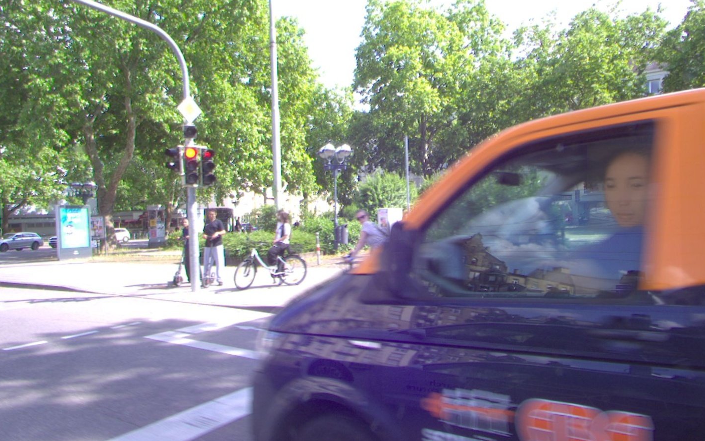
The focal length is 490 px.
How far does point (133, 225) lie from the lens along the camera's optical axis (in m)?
81.8

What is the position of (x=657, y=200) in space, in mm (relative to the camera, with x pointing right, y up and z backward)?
(1024, 63, -1578)

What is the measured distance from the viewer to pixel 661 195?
1.67 m

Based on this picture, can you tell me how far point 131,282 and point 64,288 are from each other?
1.63 m

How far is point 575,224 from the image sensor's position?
1.61 m

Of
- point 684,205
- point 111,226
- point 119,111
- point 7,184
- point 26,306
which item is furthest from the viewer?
point 7,184

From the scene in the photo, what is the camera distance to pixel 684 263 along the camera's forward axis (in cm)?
139

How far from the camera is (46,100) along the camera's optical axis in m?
19.7

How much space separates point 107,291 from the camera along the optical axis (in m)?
12.0

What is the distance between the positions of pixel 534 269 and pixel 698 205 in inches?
32.7

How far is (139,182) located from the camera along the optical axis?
6989 cm

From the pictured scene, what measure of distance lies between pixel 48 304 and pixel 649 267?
11.4 metres

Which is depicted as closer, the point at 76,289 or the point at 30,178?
the point at 76,289

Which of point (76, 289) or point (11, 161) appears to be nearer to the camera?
point (76, 289)

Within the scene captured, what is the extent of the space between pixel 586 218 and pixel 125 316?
8.65 meters

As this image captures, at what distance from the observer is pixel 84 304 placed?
10128 millimetres

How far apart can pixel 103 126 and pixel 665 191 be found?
123 feet

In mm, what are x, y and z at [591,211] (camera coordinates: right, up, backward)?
(817, 30, -1611)

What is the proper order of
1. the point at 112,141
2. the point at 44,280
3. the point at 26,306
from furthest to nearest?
the point at 112,141 → the point at 44,280 → the point at 26,306

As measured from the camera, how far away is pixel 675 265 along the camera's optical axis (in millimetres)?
1399

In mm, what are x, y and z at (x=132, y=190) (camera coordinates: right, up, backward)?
(-29998, 3972, -68525)

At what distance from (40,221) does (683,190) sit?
8737 cm

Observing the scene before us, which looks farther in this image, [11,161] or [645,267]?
[11,161]
